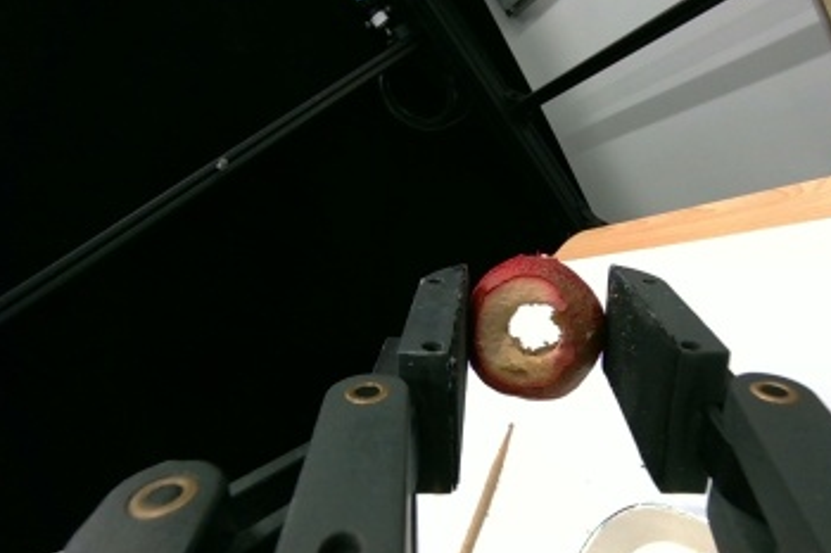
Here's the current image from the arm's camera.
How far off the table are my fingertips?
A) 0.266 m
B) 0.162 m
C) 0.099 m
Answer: B)
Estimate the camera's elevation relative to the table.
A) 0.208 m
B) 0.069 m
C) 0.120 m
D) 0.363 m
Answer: A)
